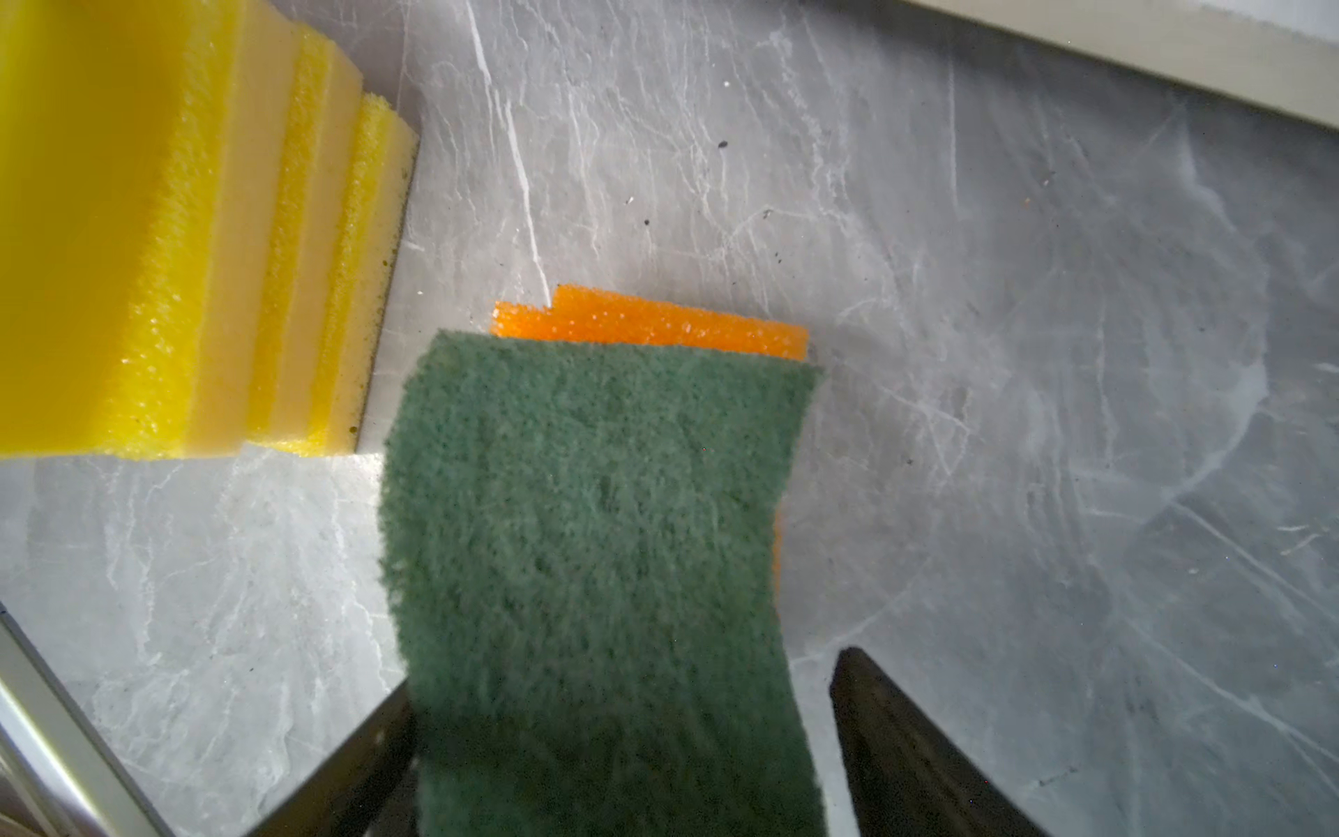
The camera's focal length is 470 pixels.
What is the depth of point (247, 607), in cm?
17.4
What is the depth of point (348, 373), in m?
0.164
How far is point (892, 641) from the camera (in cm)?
15.8
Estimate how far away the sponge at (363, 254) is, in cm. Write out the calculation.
True size ≈ 11.4 cm
Opposite edges: (309, 456), (400, 118)
Apparent size = √((400 − 309)² + (456 − 118)²) = 350 px
Depth = focal length × true size ÷ apparent size = 470 × 11.4 ÷ 350 = 15.3 cm
